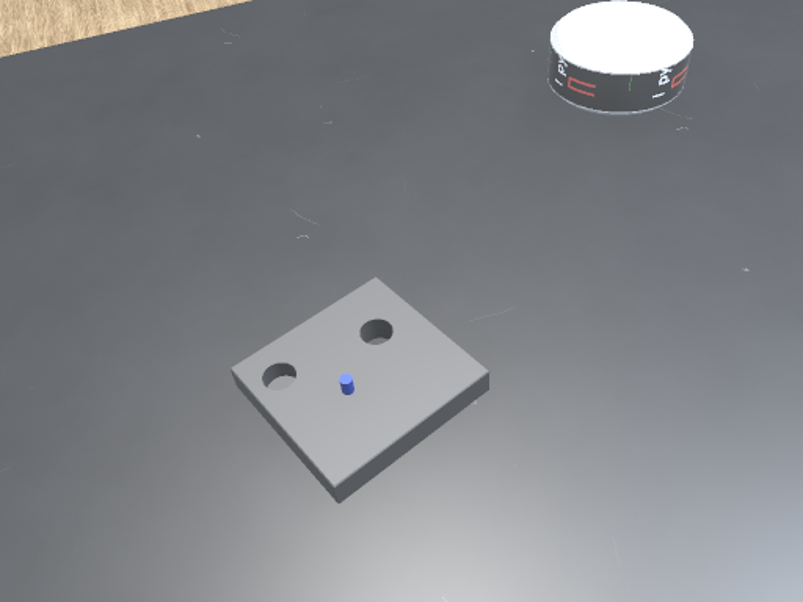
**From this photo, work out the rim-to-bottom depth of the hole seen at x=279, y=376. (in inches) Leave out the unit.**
0.4

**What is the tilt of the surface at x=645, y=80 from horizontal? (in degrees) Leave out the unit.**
89

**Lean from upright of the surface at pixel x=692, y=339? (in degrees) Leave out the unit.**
90

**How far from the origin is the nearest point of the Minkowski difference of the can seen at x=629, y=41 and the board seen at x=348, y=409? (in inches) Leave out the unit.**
7.5

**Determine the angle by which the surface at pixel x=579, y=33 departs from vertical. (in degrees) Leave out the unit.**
90

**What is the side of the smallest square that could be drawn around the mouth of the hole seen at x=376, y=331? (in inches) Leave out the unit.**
0.6

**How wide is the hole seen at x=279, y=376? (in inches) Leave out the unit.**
0.6

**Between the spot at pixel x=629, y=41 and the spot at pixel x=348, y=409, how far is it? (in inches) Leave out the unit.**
11.4

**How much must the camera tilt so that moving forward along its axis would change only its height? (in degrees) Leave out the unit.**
43

